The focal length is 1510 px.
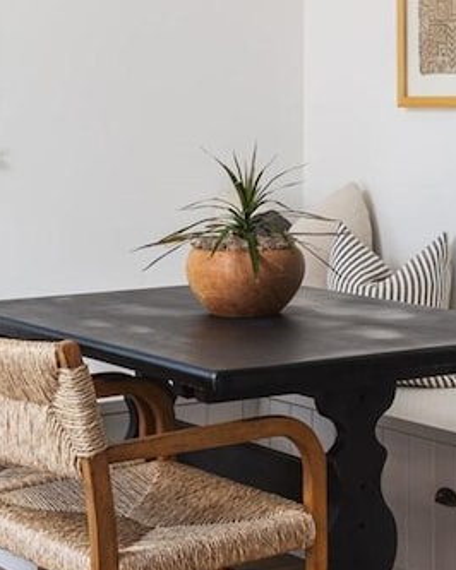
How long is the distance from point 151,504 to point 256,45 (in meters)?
2.10

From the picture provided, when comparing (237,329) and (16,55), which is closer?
(237,329)

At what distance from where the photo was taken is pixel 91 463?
99.3 inches

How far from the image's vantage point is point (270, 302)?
10.8ft

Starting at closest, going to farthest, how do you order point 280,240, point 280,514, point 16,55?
1. point 280,514
2. point 280,240
3. point 16,55

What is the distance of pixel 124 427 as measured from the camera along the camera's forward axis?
393 cm

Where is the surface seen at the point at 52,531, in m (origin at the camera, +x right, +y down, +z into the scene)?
(-0.31, 0.43, 2.73)

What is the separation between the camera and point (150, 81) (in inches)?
178

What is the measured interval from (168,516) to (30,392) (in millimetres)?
477

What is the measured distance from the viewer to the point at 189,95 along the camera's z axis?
4597 mm

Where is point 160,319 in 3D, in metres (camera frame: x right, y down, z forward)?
(-0.15, 0.07, 3.30)

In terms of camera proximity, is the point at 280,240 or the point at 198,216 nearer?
the point at 280,240

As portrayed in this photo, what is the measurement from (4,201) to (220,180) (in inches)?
28.2

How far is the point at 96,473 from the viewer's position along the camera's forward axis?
2526 mm

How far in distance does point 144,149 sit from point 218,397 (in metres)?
2.01

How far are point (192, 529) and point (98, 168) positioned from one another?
74.8 inches

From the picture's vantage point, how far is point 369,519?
3.04 meters

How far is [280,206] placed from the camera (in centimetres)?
480

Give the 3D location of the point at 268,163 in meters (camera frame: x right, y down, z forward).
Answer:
(0.13, -0.38, 4.76)

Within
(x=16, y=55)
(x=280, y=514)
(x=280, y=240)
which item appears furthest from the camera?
(x=16, y=55)

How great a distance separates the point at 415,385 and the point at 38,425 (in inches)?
63.5

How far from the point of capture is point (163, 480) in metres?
3.12

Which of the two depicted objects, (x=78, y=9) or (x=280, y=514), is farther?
(x=78, y=9)
